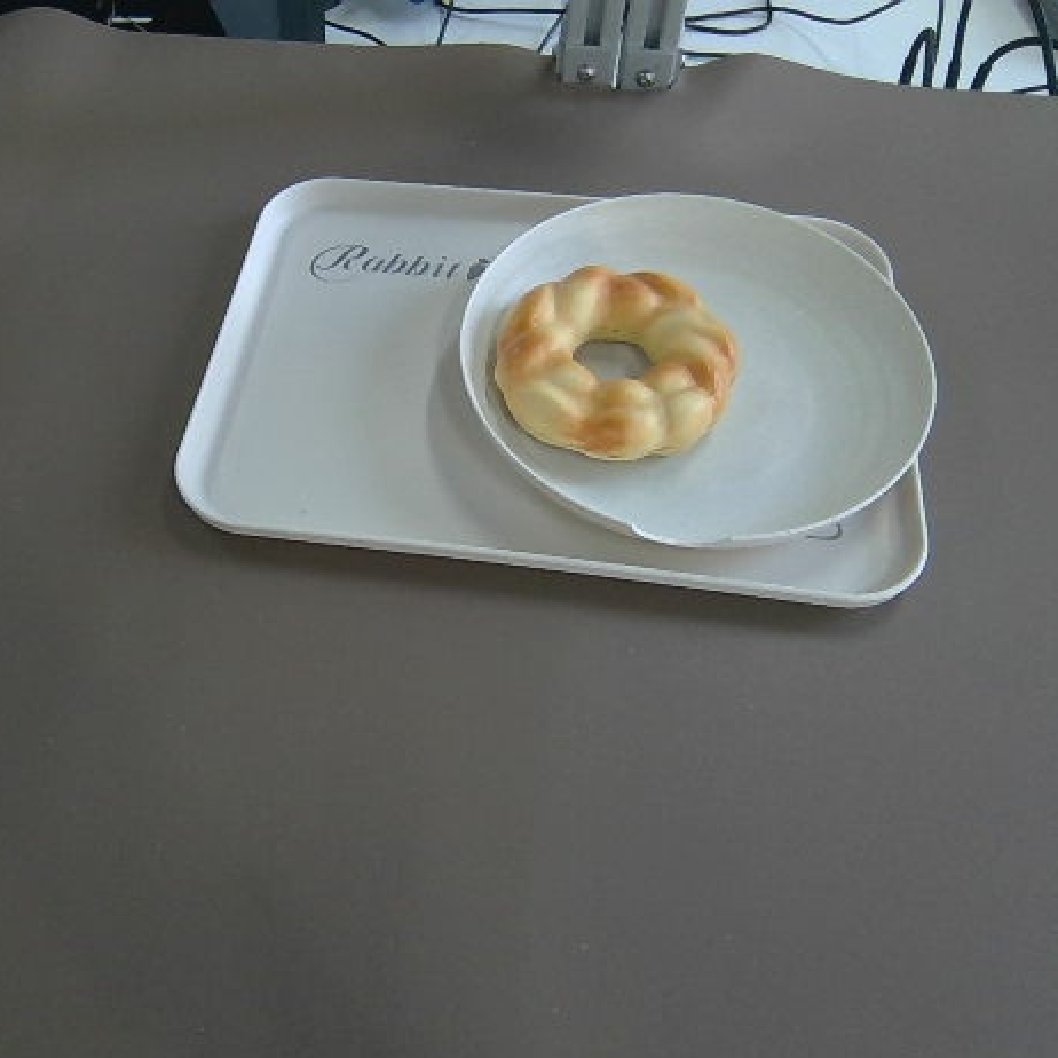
Shooting from very close at one fixed distance, which of the round plate near (827, 417) or the doughnut near (665, 411) would need more photos stitched together to cover all of it?
Answer:
the round plate
Which way should the camera turn, left or right, for the round plate near (827, 417) to leave the frame before whatever is at the centre of the current view does?
Answer:
left
Is the statement that the round plate near (827, 417) outsizes the doughnut near (665, 411) in real life untrue?
Answer:
no
